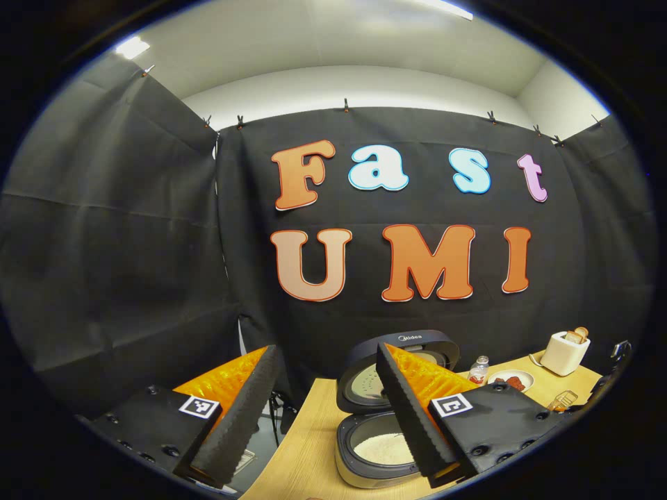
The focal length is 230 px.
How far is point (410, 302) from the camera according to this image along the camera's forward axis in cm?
75.6

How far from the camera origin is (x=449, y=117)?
0.750 meters

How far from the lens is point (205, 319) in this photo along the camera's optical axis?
0.688 m

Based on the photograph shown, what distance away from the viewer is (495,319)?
70.7 centimetres

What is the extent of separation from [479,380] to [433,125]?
110.6cm

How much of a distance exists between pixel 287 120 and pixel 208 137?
404mm

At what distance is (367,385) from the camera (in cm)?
34.5

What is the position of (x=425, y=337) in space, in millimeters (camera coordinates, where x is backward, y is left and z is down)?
(-313, -151, 160)

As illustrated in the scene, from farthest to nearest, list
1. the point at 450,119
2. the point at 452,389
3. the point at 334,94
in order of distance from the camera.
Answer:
the point at 334,94 → the point at 450,119 → the point at 452,389

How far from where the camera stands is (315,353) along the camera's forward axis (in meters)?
0.853

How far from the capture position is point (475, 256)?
2.377ft

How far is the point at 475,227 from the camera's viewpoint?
72.8 cm

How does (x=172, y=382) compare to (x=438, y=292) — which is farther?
(x=438, y=292)

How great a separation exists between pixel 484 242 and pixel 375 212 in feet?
1.502

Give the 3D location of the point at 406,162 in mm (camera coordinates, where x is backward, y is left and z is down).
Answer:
(-785, -291, -394)

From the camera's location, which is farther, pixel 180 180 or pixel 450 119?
pixel 450 119

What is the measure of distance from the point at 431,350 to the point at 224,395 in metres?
0.343

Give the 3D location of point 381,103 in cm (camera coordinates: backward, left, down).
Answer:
(-83.6, -24.6, -80.7)

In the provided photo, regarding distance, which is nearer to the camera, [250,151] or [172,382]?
[172,382]

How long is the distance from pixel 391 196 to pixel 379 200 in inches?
1.98

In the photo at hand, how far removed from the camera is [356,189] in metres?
0.817

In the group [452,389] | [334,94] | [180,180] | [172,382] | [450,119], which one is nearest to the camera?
[452,389]

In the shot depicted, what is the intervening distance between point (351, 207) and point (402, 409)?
0.784m
